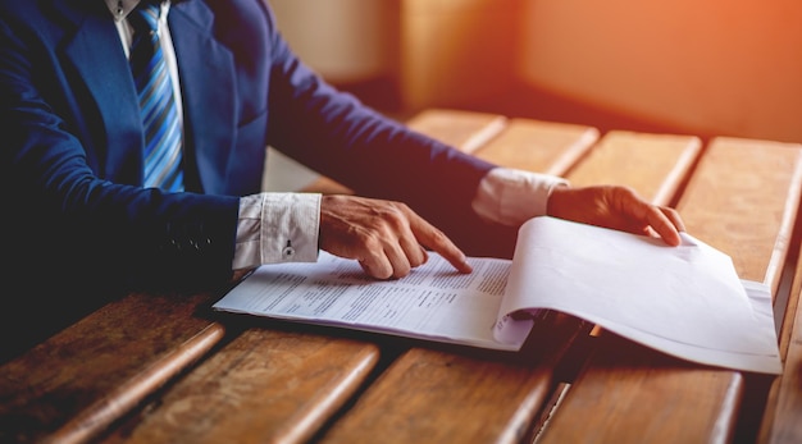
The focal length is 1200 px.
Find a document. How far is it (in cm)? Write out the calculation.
Position in the image: (536, 282)
Endpoints: (232, 289), (770, 301)
Apparent size = √((770 - 232)² + (301 - 289)²) = 538 px
True size ≈ 37.0 cm
Distance = focal length × true size / apparent size = 1200 × 37.0 / 538 = 82.5 cm
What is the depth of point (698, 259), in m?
0.853
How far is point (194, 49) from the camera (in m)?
1.094
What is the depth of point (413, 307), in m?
0.829
